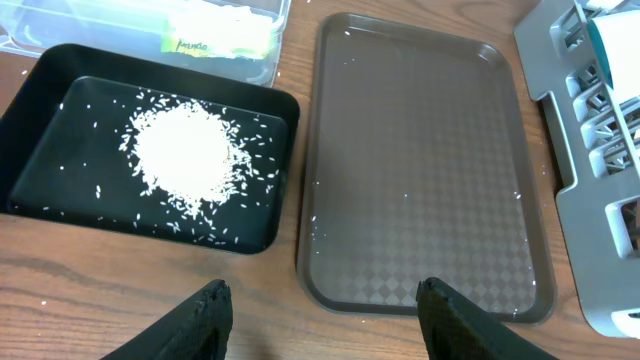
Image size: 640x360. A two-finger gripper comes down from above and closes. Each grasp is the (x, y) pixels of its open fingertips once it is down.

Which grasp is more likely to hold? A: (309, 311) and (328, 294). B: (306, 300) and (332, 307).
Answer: A

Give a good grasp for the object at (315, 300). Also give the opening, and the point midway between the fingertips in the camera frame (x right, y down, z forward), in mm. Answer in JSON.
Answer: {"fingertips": [[354, 329], [359, 299]], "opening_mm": 29, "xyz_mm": [35, 136, 330]}

